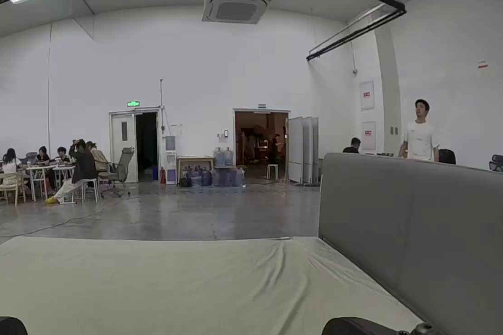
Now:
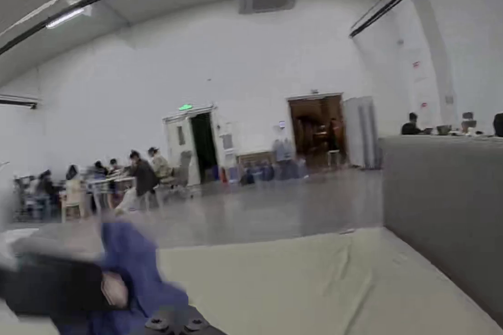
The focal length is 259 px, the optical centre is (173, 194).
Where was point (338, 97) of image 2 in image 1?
[285, 114]
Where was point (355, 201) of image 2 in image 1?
[289, 213]
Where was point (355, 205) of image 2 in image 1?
[290, 217]
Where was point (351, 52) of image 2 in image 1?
[305, 74]
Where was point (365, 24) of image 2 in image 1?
[323, 50]
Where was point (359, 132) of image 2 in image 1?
[300, 150]
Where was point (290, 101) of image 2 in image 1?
[237, 112]
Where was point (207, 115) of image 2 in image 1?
[153, 114]
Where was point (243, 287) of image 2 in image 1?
[177, 283]
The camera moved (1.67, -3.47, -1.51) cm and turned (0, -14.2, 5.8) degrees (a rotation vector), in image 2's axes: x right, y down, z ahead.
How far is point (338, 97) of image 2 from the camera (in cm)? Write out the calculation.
Match in image 1: (285, 114)
Lens distortion: too large to triangulate
Depth by eye ≈ 611.8 cm
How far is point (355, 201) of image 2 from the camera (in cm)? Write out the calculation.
Match in image 1: (289, 213)
Lens distortion: too large to triangulate
Depth by eye ≈ 344.2 cm
